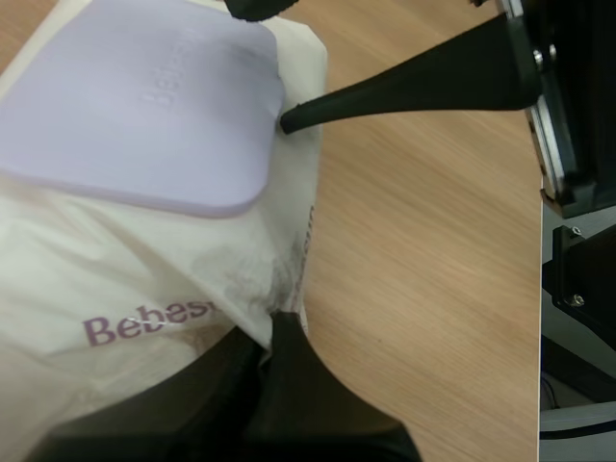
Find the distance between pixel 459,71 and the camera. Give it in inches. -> 4 inches
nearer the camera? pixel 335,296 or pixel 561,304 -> Pixel 335,296
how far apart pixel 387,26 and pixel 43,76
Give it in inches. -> 14 inches
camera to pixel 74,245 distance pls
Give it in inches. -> 4 inches
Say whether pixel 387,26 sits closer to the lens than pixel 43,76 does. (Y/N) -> N
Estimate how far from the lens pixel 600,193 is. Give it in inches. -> 4 inches
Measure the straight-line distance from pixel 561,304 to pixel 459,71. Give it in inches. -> 9 inches
